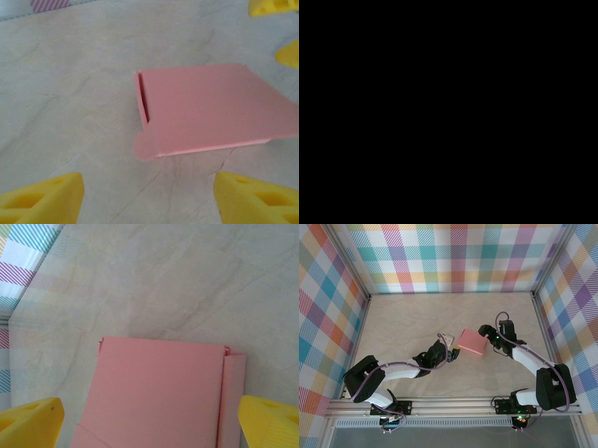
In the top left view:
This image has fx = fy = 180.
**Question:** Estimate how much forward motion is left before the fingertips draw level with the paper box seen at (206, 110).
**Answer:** About 0.096m along the axis.

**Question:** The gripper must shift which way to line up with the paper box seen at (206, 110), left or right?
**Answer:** Right.

